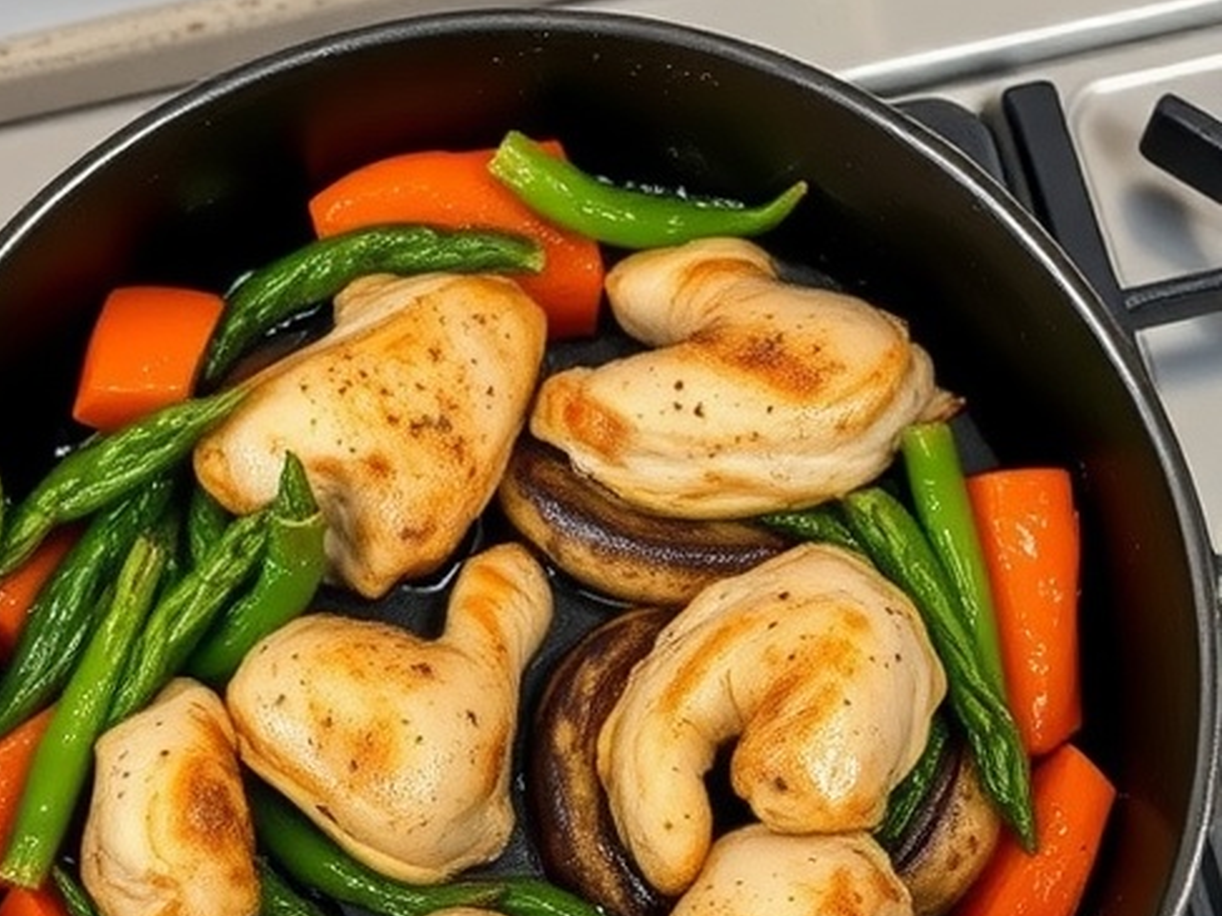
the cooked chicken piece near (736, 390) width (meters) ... 0.055
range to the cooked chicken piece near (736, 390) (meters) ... 0.666
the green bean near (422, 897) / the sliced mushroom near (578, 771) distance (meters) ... 0.042
